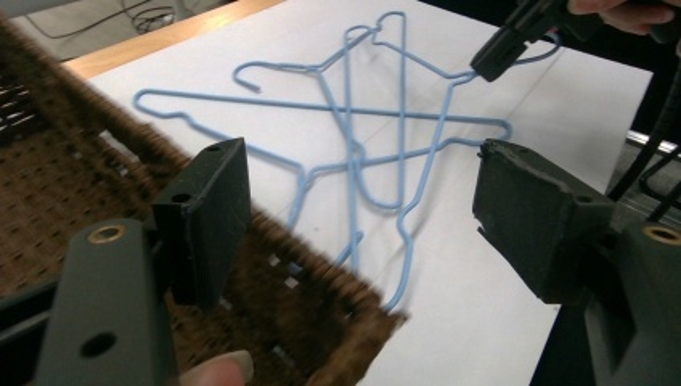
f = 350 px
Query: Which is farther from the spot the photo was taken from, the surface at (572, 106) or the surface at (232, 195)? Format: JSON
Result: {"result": "surface at (572, 106)"}
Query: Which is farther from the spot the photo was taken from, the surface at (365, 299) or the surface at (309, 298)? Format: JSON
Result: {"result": "surface at (309, 298)"}
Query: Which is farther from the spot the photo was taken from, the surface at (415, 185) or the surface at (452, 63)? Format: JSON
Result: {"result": "surface at (452, 63)"}
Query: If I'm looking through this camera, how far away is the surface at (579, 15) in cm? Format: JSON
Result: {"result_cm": 24.8}
